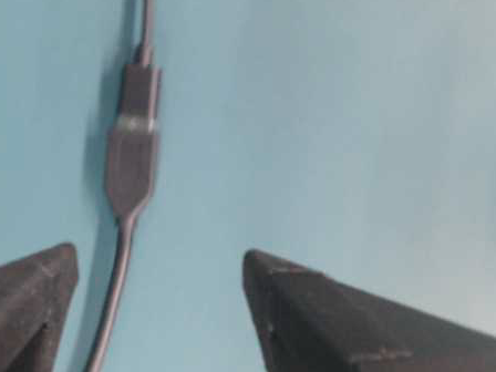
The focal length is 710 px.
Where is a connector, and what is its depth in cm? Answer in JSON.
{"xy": [133, 146], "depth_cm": 25.0}
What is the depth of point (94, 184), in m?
0.256
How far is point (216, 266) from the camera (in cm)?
26.7
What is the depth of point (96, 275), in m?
0.262
